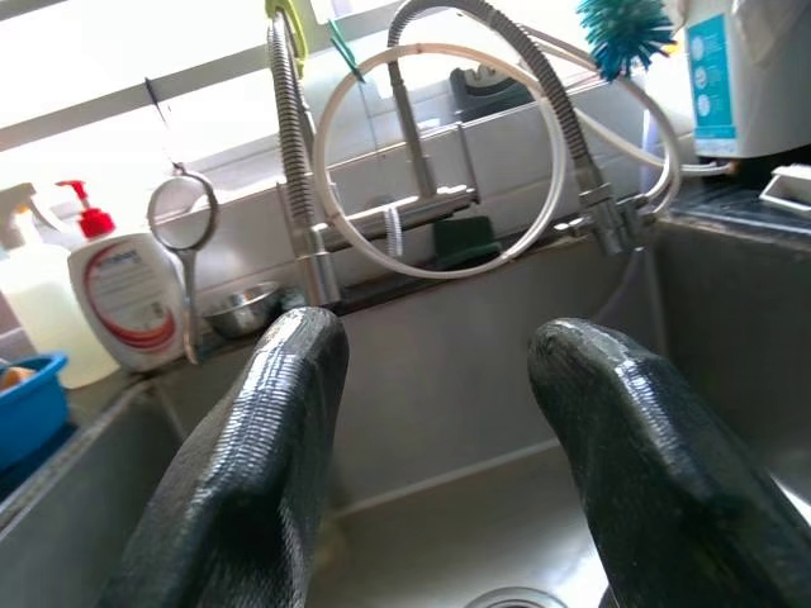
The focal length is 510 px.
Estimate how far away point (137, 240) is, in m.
0.48
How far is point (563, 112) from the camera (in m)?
0.37
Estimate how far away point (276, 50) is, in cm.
34.1
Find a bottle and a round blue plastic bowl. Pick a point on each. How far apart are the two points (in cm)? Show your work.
Bottle: pixel (128, 290), depth ≈ 47.8 cm
Round blue plastic bowl: pixel (32, 405), depth ≈ 37.1 cm
Offset in the image plane ≈ 8.8 cm
Depth offset = 47.8 - 37.1 = 10.7 cm
Distance = √(offset in the image plane² + depth offset²) = √(8.8² + 10.7²) = 13.9 cm
